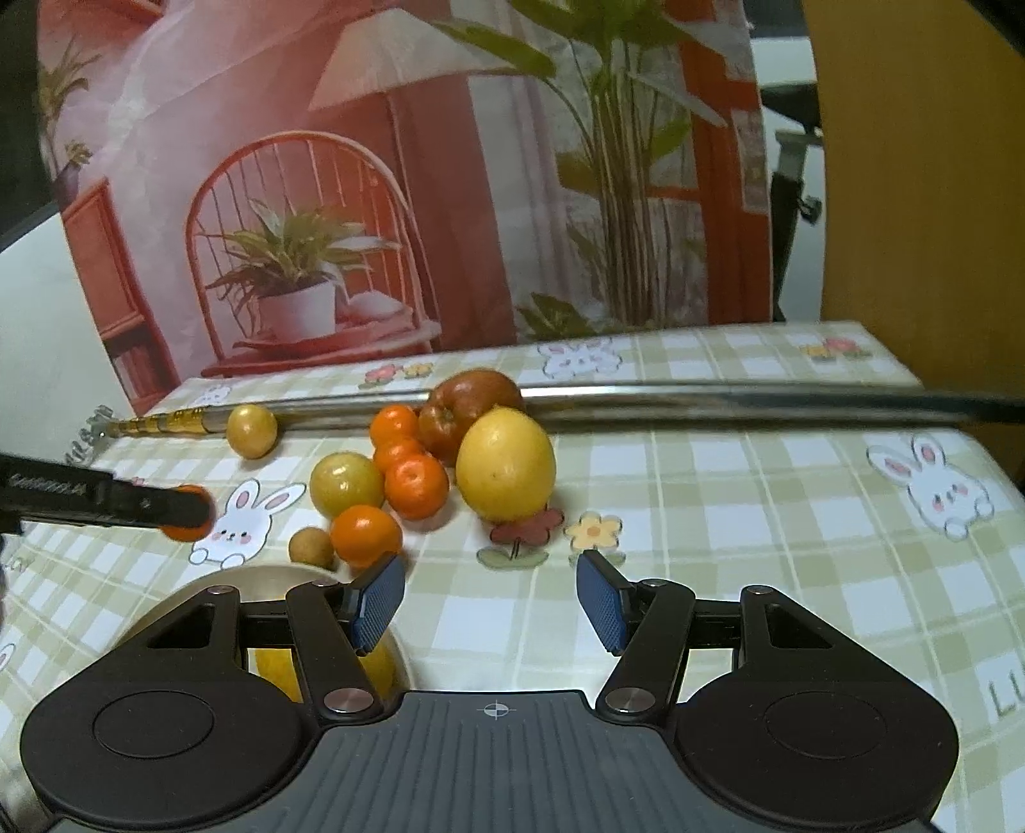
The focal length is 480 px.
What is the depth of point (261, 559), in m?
0.280
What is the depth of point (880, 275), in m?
0.357
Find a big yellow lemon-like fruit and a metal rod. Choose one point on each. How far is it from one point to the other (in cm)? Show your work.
Big yellow lemon-like fruit: pixel (507, 458), depth ~ 24.4 cm
Metal rod: pixel (685, 403), depth ~ 30.4 cm
Offset across the image ~ 12.7 cm
Depth offset = 30.4 - 24.4 = 6.0 cm
Total distance = sqrt(offset across the image**2 + depth offset**2) = sqrt(12.7**2 + 6.0**2) = 14.0 cm
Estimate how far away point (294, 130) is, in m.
0.531
